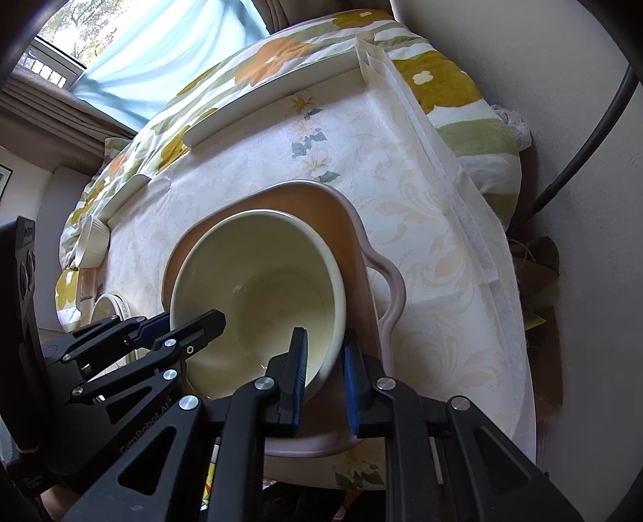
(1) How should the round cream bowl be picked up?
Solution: Grip it gently by the rim and lift it straight up, keeping it level.
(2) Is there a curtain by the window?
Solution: Yes, there is a curtain by the window.
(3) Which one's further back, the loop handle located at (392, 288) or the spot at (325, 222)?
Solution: The spot at (325, 222).
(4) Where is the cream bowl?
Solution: The cream bowl is inside the larger pinkish-beige basin on the table.
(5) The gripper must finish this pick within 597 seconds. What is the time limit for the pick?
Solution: The time limit for the pick is 597 seconds.
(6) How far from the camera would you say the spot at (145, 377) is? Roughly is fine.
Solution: Approx. 8 cm.
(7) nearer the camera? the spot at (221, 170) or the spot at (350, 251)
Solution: The spot at (350, 251).
